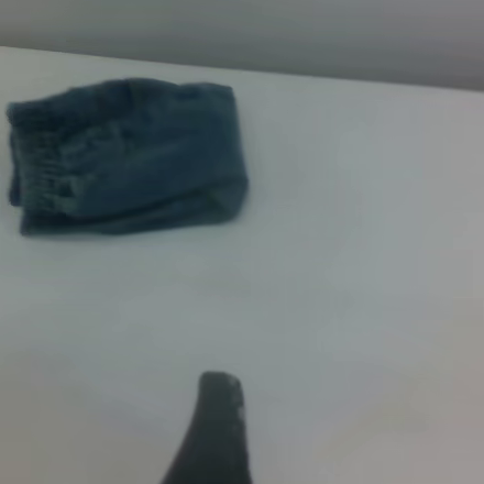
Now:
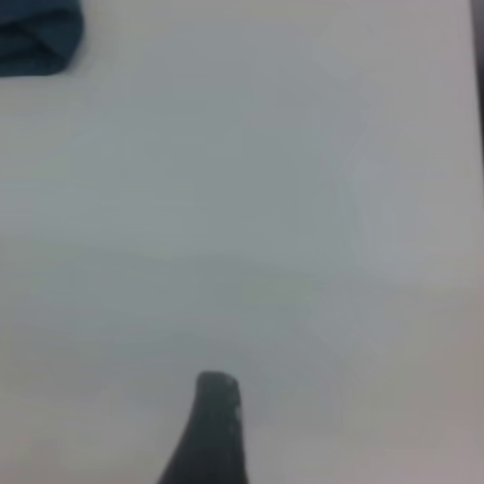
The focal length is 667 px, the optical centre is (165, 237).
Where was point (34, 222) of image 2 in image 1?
[217, 354]
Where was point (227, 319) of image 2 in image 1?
[382, 444]
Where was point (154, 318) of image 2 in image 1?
[320, 441]
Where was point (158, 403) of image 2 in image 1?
out of view
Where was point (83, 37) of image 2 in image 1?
[248, 190]
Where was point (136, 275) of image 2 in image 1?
[303, 402]
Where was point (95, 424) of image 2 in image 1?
out of view
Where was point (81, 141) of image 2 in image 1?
[252, 282]
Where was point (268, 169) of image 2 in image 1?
[414, 306]
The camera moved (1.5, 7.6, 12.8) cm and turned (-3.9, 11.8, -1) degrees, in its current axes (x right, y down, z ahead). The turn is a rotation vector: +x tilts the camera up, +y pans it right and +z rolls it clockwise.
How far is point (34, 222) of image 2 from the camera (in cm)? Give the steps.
In image 1: (217, 354)
Lens distortion: small
With the camera's turn undone = (217, 354) rotated by (3.9, -11.8, 1) degrees = (78, 308)
Parallax in y = 308 - 222 = 86 px
Pixels from centre = 308 - 237 = 71 px
Depth = (focal length * move down - pixels from centre * move ahead) / parallax = (667 * 7.6 - 71 * 12.8) / 86 = (5069.2 - 908.8) / 86 = 4160.4 / 86 = 48.4 cm
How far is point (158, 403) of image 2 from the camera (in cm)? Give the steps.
In image 1: out of view, so can't triangulate
Estimated depth ~ 42.5 cm
